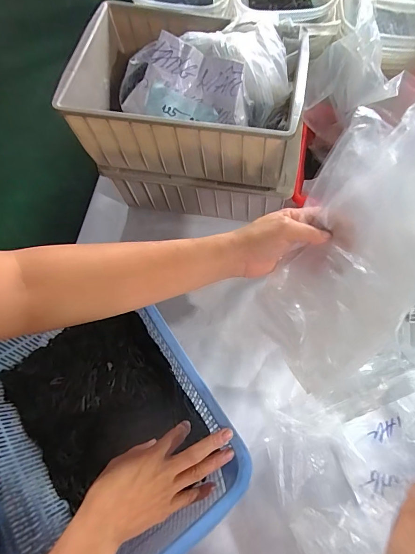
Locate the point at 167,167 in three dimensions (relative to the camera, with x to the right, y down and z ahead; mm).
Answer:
(-54, -159, 514)

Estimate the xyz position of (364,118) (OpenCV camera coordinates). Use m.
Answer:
(0.164, -0.166, 0.339)

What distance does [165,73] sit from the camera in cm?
47.0

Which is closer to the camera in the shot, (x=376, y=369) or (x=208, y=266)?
(x=208, y=266)

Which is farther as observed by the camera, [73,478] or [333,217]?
[73,478]

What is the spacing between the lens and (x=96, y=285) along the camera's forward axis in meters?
0.335

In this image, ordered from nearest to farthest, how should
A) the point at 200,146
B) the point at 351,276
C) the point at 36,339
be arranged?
1. the point at 351,276
2. the point at 200,146
3. the point at 36,339

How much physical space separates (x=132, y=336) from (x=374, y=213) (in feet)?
1.218

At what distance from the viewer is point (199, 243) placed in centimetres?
35.1

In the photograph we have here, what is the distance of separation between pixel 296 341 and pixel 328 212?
0.141 meters

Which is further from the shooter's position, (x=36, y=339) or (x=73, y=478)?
(x=36, y=339)

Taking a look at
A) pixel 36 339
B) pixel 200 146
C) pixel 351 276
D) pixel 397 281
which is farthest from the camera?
pixel 36 339

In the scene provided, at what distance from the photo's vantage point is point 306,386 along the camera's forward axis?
12.98 inches

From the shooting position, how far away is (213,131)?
0.419m

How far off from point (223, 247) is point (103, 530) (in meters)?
0.290

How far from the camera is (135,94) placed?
1.652ft

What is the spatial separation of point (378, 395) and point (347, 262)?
25.8 cm

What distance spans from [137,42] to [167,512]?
25.16 inches

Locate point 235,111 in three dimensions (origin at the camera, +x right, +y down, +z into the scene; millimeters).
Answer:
(40, -223, 462)

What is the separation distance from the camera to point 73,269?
331mm

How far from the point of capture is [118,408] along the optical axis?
49.8 cm

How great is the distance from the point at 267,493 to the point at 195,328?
9.95 inches

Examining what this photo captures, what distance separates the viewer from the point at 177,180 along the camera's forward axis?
533 mm
